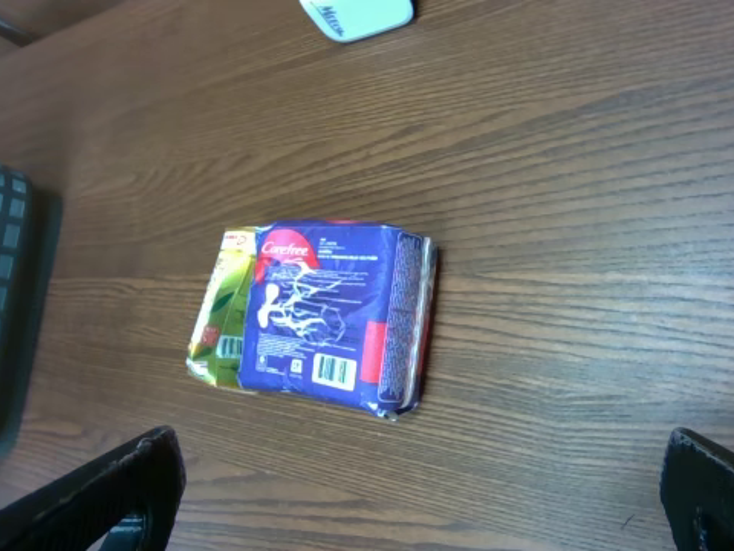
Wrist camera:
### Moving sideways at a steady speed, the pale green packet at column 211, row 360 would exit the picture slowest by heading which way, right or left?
right

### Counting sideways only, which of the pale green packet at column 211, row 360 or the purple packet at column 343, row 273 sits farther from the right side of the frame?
the pale green packet

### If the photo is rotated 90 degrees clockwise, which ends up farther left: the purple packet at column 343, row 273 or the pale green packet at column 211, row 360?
the pale green packet

